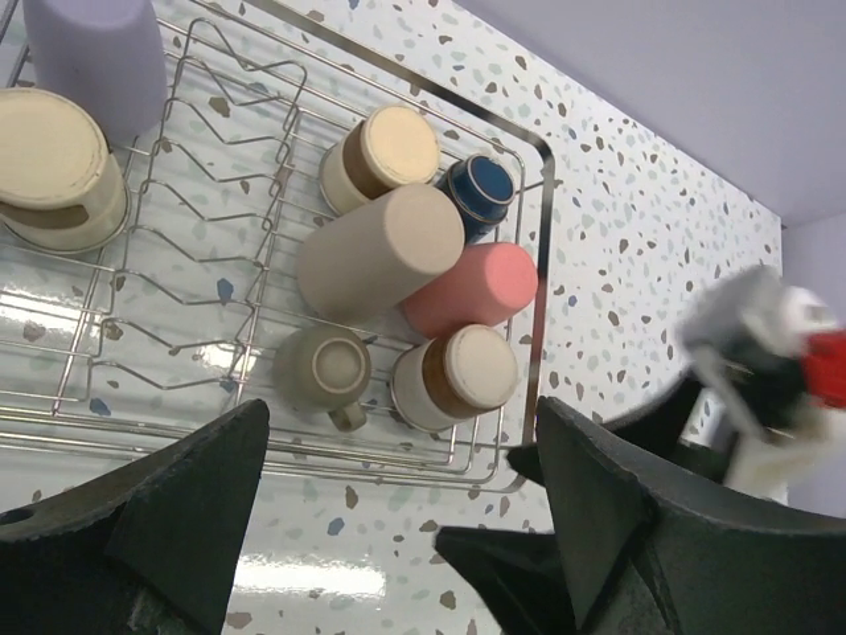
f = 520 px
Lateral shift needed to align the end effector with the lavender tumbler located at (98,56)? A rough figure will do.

My estimate is 18 centimeters to the left.

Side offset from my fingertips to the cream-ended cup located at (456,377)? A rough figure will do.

About 3 centimeters to the right, I think.

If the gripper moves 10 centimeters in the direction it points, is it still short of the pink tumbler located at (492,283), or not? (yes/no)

yes

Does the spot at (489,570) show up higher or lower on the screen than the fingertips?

The spot at (489,570) is lower in the picture.

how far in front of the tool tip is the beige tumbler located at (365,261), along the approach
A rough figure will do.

Something like 18 centimeters.

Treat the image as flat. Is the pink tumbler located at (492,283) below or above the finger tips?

In the image, the pink tumbler located at (492,283) is above the finger tips.

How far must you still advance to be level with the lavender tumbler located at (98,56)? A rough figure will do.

Around 22 centimeters forward.

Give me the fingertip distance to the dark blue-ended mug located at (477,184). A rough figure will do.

My estimate: 30 centimeters.

